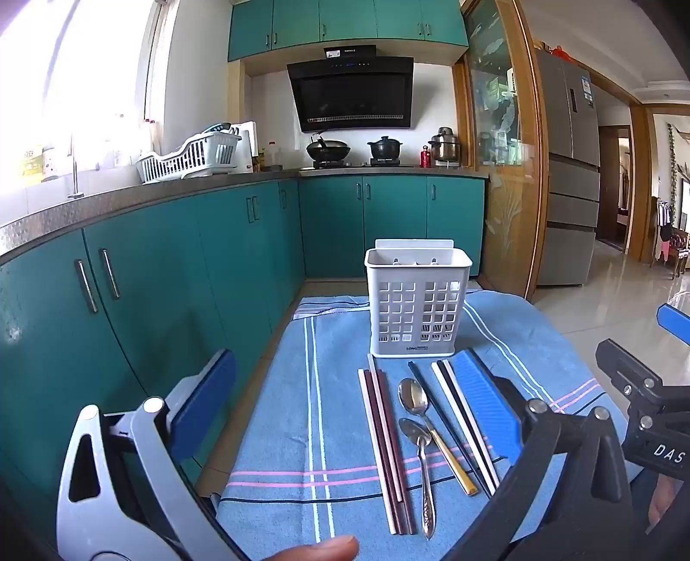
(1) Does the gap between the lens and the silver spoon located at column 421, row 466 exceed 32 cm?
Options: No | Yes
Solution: No
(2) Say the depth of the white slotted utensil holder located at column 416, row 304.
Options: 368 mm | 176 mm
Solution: 368 mm
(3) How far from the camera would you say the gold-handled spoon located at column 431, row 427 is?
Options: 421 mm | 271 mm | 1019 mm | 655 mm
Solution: 271 mm
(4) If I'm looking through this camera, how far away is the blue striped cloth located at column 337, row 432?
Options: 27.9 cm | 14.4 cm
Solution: 27.9 cm
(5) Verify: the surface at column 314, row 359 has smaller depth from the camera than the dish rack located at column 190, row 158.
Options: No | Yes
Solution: Yes
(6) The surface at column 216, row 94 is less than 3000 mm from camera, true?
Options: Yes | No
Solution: Yes
